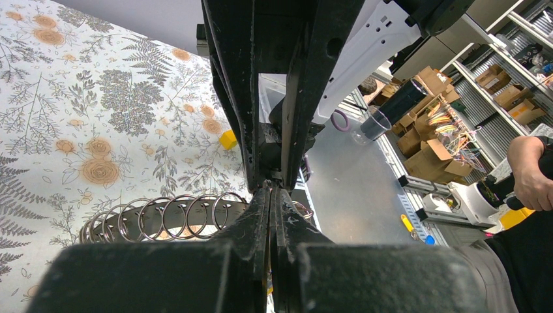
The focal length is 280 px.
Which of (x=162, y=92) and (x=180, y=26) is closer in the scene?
(x=162, y=92)

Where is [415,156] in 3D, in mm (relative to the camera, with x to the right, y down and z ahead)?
(1410, -27, 2868)

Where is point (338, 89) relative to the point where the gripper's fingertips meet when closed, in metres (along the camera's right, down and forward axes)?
(0.095, -0.126, 0.282)

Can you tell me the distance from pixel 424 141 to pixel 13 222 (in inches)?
123.86

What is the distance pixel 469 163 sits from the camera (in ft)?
9.213

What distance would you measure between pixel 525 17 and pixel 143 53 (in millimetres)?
4433

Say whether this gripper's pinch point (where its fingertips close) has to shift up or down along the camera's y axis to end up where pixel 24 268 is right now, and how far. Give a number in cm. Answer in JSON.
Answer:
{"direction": "down", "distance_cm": 9.0}

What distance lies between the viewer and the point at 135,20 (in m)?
0.600

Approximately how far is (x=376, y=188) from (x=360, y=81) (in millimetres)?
389

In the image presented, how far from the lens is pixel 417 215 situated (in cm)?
76.1

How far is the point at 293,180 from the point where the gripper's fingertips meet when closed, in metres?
0.013

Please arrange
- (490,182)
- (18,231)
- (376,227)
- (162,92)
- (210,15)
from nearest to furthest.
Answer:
1. (210,15)
2. (18,231)
3. (162,92)
4. (376,227)
5. (490,182)

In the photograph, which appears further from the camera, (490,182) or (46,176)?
(490,182)

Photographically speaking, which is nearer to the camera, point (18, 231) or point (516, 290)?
point (18, 231)

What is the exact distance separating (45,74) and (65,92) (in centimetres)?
4.2

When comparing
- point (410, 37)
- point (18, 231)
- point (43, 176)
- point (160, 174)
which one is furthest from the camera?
point (160, 174)

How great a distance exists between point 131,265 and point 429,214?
33.96 inches

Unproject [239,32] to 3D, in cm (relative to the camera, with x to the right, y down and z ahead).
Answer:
(-1.5, -5.1, 11.2)

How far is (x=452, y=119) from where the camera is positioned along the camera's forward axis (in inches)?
125.18

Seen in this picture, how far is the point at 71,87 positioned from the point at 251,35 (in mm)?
447

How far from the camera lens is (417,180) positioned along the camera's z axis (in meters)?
0.850

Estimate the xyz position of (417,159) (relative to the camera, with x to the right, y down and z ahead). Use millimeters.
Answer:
(1420, 0, 2833)

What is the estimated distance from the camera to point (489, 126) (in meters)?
3.439

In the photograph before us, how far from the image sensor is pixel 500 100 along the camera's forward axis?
3239 millimetres

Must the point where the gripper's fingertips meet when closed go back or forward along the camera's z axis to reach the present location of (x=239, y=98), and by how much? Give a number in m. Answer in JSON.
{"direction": "back", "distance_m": 0.021}

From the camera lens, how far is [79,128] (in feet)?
1.297

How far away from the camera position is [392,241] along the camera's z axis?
0.628 m
